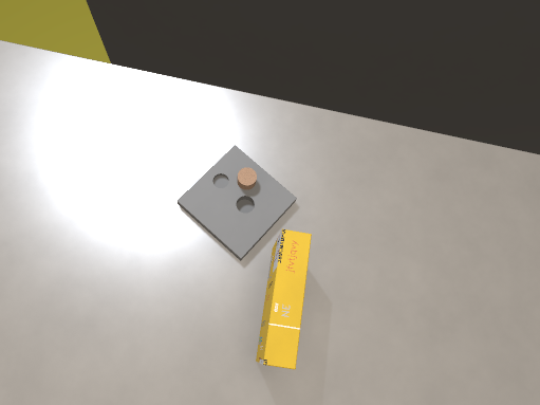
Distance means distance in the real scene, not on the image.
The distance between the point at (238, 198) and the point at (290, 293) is 17 centimeters.
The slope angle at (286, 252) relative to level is 0 deg.
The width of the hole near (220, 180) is 2 centimeters.
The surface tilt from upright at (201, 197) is 90 deg.
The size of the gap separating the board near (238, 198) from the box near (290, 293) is 2 centimeters.
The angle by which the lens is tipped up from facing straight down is 19 deg.
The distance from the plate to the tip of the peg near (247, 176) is 2 centimeters.
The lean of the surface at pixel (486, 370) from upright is 90 deg.
